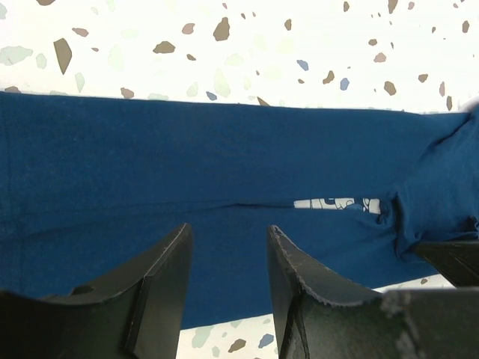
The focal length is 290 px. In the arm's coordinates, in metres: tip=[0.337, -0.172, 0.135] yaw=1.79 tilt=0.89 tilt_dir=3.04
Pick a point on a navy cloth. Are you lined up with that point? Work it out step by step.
Navy cloth: at (102, 175)
Spot straight below the gripper: (186, 208)
Offset right in the picture ≈ -0.066 m
Offset up in the picture ≈ 0.028 m
Picture right, in the arm's axes = (cos(yaw), sin(yaw)) = (cos(1.79), sin(1.79)) = (-0.217, 0.976)
Picture up, in the arm's axes = (-sin(yaw), cos(yaw)) = (-0.976, -0.217)
Move = offset right × picture right + offset up × picture up = -0.066 × (-0.217, 0.976) + 0.028 × (-0.976, -0.217) = (-0.013, -0.070) m
Goal = tip + move = (0.337, -0.172) + (-0.013, -0.070) = (0.324, -0.242) m
Distance to move = √((-0.013)² + (-0.070)²) = 0.071 m
Lined up (within 0.02 m)? 0.071 ≥ 0.02, so no
